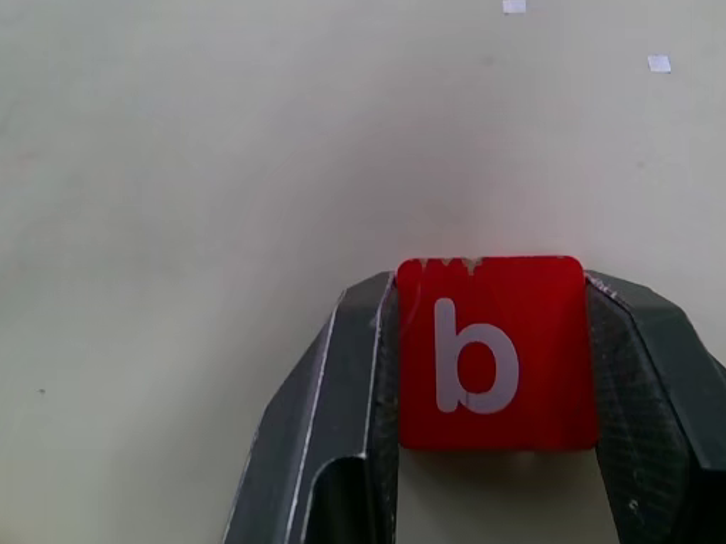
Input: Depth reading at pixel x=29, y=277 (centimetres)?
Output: 12.1
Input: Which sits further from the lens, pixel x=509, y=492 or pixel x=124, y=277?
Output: pixel x=124, y=277
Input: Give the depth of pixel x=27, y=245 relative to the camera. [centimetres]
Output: 12.5
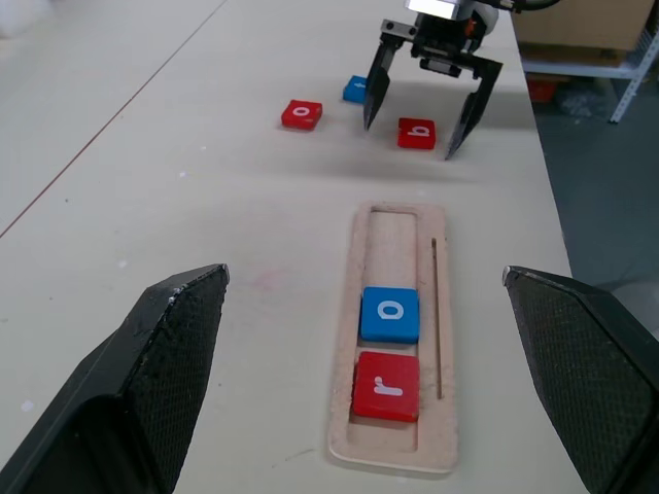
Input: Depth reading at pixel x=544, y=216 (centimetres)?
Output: 27.4
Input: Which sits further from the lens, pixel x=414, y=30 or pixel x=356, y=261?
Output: pixel x=414, y=30
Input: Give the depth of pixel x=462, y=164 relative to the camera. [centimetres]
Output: 31.0
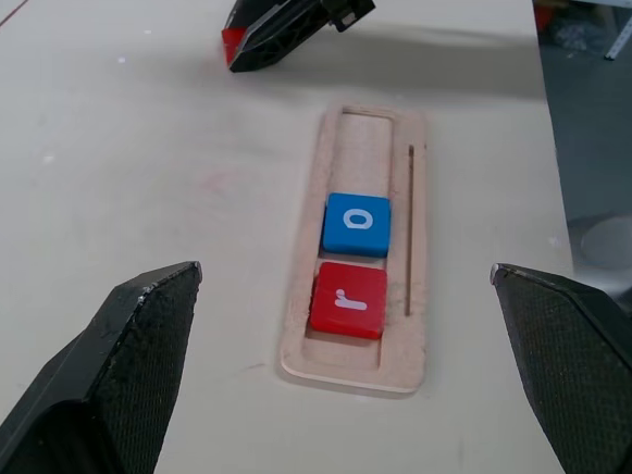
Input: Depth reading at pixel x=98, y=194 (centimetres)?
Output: 20.0
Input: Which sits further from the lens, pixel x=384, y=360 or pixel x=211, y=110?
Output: pixel x=211, y=110
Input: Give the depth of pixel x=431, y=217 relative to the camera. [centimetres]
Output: 21.4
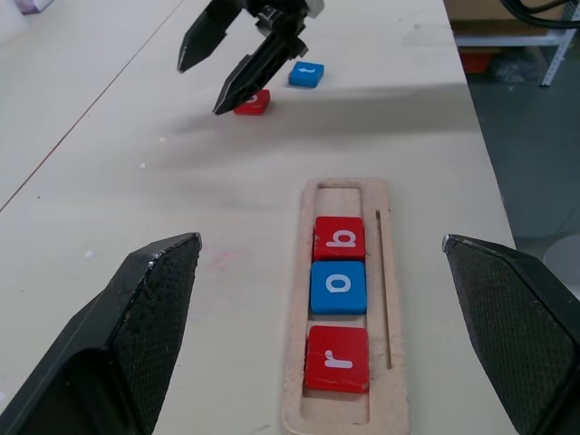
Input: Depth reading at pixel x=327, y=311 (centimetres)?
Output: 19.4
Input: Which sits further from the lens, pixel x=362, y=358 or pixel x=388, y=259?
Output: pixel x=388, y=259
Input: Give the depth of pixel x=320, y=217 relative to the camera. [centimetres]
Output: 23.0
